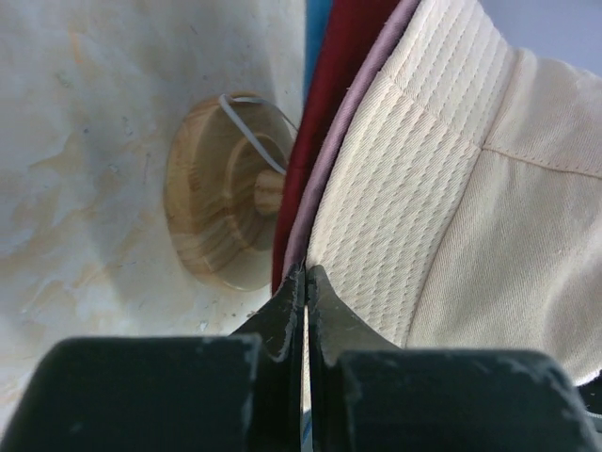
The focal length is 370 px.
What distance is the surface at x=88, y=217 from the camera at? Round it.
Approximately 19 centimetres.
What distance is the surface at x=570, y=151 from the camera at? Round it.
Approximately 18 centimetres.
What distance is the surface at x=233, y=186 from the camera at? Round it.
Approximately 25 centimetres.
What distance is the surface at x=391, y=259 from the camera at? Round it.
Approximately 17 centimetres.
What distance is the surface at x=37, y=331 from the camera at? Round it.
Approximately 17 centimetres.
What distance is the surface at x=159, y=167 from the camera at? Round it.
Approximately 22 centimetres.
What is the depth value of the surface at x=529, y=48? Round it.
It's roughly 64 centimetres from the lens.
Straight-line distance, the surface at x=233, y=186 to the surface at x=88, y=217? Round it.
9 centimetres or so.
